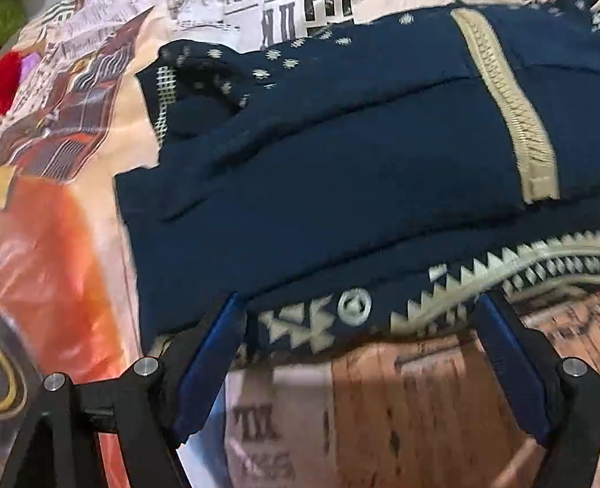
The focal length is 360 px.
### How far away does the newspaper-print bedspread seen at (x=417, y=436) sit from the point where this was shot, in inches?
About 4.5 inches

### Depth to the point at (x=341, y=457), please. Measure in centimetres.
About 12.4 centimetres

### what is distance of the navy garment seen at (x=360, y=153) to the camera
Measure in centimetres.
About 12.4 centimetres

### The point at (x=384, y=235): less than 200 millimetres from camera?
Yes

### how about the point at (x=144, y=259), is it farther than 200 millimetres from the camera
No

